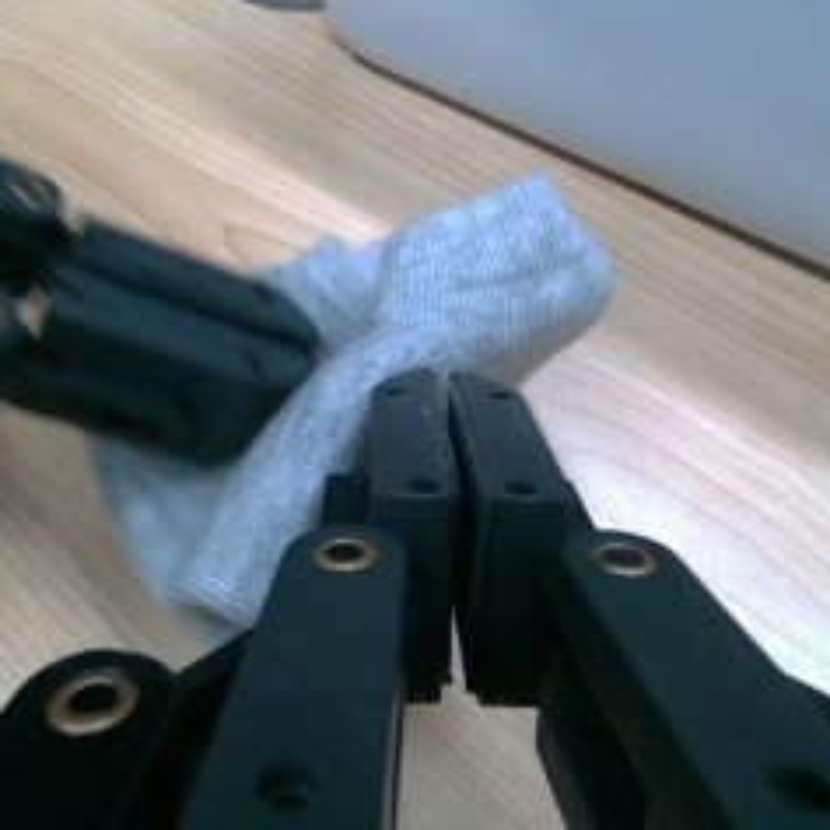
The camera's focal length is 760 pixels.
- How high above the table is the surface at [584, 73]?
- approx. 26 millimetres
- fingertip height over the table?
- approx. 31 millimetres
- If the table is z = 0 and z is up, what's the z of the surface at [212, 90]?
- approx. 0 millimetres
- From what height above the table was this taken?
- approx. 128 millimetres
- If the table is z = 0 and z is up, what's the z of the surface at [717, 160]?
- approx. 19 millimetres
